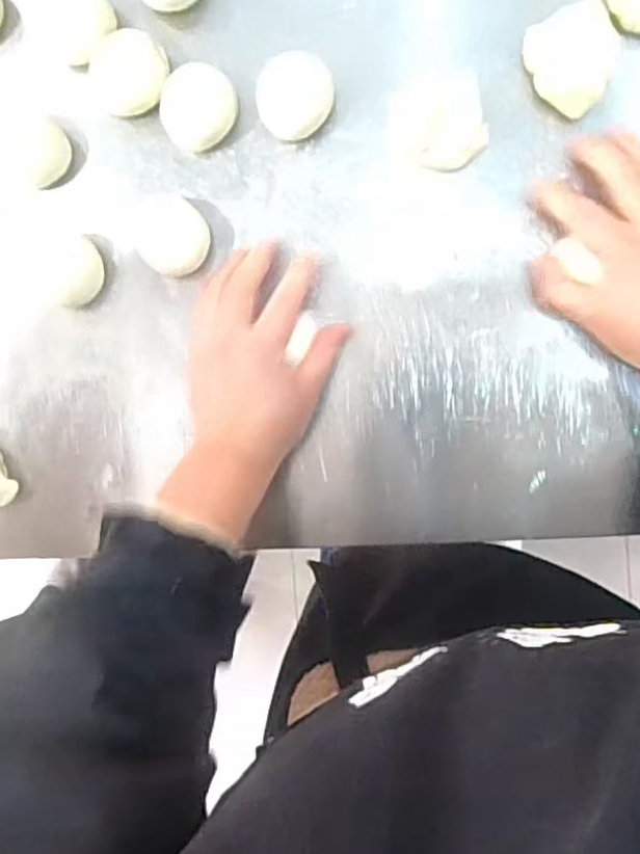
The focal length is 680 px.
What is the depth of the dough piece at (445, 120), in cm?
44.2
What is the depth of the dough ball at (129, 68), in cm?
46.1
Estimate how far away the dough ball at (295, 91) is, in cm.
45.0
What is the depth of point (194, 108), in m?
0.440
